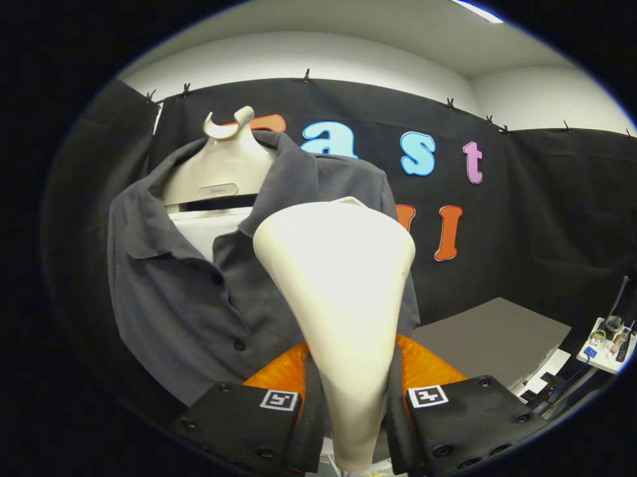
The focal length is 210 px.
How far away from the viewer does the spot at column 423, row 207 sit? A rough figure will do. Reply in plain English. It's about 0.95 metres away.
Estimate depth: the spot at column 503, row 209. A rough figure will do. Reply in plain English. Approximately 1.11 metres.
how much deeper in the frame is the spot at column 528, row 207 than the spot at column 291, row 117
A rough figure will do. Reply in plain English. About 0.23 metres further away.
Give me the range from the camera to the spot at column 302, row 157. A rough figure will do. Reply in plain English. Looks like 0.21 metres.
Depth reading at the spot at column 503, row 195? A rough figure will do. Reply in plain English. Around 1.10 metres.
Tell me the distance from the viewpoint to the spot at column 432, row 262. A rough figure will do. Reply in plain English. About 1.02 metres.
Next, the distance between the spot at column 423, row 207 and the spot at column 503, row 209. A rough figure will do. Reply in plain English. About 0.84 metres, straight-line.
